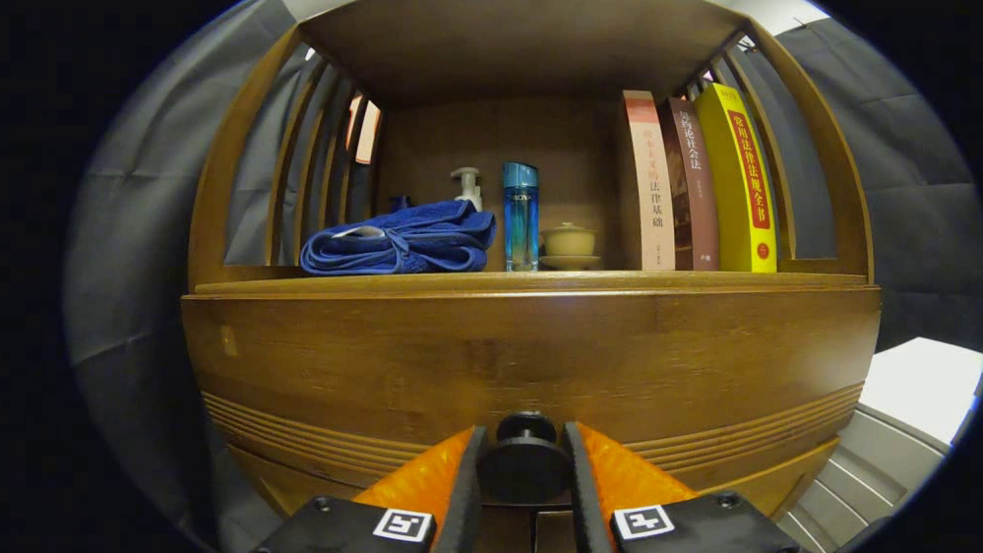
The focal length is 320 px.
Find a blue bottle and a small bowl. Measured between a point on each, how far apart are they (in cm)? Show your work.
Blue bottle: pixel (520, 175), depth ≈ 46.1 cm
Small bowl: pixel (568, 239), depth ≈ 44.8 cm
Offset in the image plane ≈ 13.9 cm
Depth offset = 46.1 - 44.8 = 1.3 cm
Straight-line distance = √(offset in the image plane² + depth offset²) = √(13.9² + 1.3²) = 14.0 cm
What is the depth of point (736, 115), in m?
0.253
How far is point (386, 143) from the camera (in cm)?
49.9
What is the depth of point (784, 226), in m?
0.257
